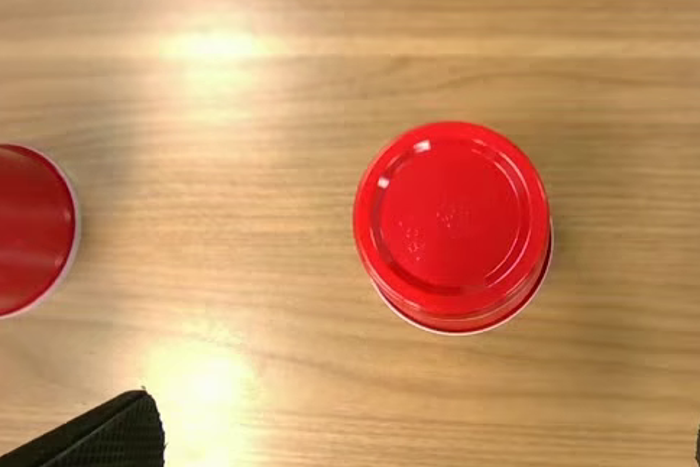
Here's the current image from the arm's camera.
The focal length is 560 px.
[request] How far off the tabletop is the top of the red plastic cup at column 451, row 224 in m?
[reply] 0.114 m
